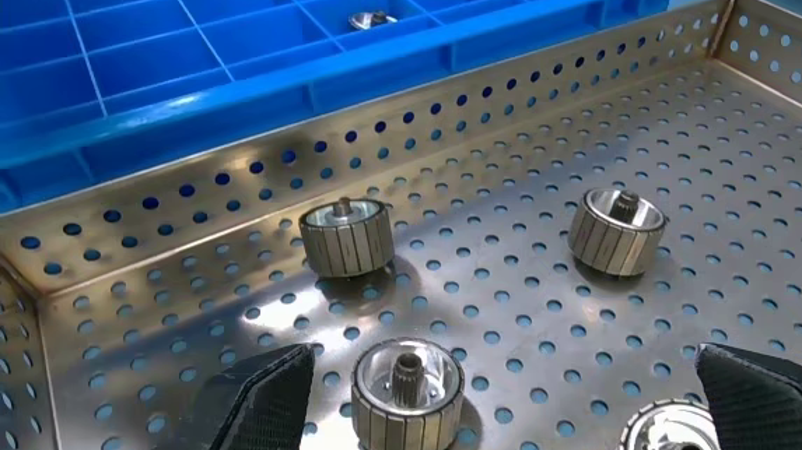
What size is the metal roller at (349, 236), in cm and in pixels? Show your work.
Real span ≈ 3.4 cm
Edge pixels: (306, 247), (390, 226)
Apparent span = √((390 − 306)² + (247 − 226)²) = 87 px
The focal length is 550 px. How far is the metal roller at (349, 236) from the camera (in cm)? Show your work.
Distance from the camera = focal length × real span ÷ apparent span = 550 × 3.4 ÷ 87 = 21.5 cm
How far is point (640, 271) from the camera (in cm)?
22.7
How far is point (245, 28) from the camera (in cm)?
30.6
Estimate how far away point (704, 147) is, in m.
0.294
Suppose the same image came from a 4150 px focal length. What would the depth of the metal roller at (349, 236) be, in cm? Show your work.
Distance from the camera = focal length × real span ÷ apparent span = 4150 × 3.4 ÷ 87 = 162.2 cm
